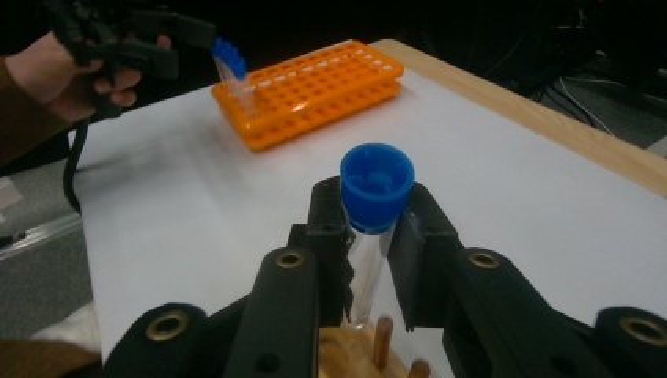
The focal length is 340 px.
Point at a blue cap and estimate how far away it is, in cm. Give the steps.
Position in the image: (376, 166)
Endpoints: (376, 144), (376, 232)
Size in the image = 232 - 144 = 88 px
True size: about 2.1 cm
Distance = focal length * true size / size in the image = 340 * 2.1 / 88 = 8.1 cm
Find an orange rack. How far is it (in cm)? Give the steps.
Position in the image: (318, 87)
Endpoints: (228, 120), (399, 63)
Size in the image = sqrt((399 - 228)^2 + (120 - 63)^2) = 180 px
True size: about 24.6 cm
Distance = focal length * true size / size in the image = 340 * 24.6 / 180 = 46.5 cm
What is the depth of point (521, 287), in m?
0.061
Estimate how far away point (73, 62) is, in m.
0.310
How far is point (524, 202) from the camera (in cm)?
34.4
